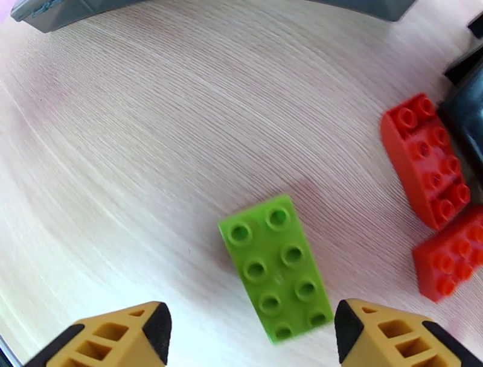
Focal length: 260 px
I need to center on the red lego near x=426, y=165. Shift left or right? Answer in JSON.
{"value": "right"}
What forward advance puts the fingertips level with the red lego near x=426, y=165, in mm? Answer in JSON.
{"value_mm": 35}
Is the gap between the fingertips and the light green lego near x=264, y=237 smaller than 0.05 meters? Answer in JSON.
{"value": true}
